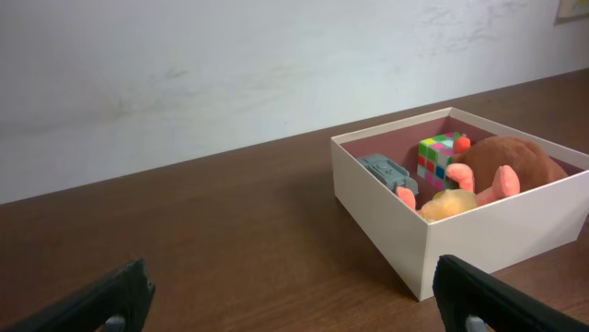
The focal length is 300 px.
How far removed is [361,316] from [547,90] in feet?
2.441

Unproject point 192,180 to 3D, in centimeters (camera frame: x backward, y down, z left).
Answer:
(-53.5, 2.4, 18.4)

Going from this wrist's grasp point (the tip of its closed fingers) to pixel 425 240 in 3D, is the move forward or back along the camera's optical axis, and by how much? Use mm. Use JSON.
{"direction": "forward", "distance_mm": 141}

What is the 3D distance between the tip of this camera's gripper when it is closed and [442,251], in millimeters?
194

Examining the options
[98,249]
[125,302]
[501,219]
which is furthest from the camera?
[98,249]

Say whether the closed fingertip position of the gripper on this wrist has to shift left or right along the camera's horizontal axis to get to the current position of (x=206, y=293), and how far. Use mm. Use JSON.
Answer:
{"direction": "left", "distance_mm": 92}

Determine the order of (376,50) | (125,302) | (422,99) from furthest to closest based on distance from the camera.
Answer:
(422,99), (376,50), (125,302)

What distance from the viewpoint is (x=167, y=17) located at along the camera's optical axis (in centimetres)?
50.1

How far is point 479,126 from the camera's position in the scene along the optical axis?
0.388m

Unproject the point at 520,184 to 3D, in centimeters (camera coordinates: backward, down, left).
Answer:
(-29.1, 1.8, -22.1)

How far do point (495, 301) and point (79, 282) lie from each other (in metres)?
0.426

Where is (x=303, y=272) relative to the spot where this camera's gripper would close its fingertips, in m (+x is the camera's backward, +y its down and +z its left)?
(-0.224, 0.079, -0.009)

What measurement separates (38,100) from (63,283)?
1.094 ft

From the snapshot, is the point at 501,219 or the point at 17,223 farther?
the point at 17,223

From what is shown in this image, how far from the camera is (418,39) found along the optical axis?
25.06 inches

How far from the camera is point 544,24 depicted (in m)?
0.705

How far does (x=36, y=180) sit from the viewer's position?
1.819 feet

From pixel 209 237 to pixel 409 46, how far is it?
557mm

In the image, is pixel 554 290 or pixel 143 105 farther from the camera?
pixel 143 105

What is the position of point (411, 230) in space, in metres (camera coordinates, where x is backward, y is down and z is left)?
(-0.254, 0.054, -0.099)

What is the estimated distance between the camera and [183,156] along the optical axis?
61.0cm

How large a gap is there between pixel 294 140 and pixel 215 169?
174mm

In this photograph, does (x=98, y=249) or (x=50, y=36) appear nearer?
(x=98, y=249)

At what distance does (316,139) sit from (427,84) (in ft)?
1.001

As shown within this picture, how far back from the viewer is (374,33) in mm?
606

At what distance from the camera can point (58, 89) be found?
504 mm

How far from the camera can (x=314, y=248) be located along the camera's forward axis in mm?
349
